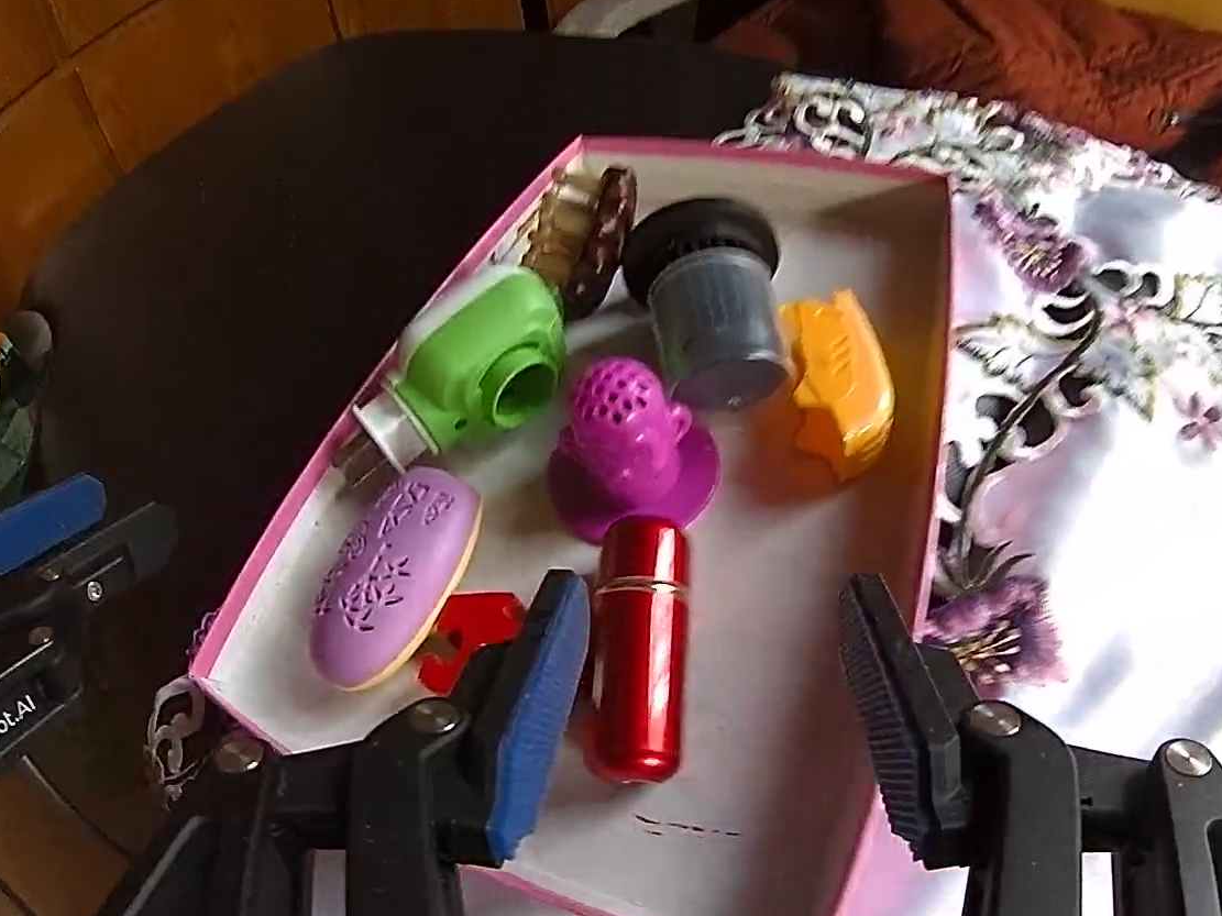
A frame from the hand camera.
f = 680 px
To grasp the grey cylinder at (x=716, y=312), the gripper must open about 41 mm.
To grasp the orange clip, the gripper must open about 33 mm.
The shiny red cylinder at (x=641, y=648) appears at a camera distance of 160 mm.
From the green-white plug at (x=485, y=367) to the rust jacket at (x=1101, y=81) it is 612 mm.
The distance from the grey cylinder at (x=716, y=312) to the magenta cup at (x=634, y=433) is 49 mm.
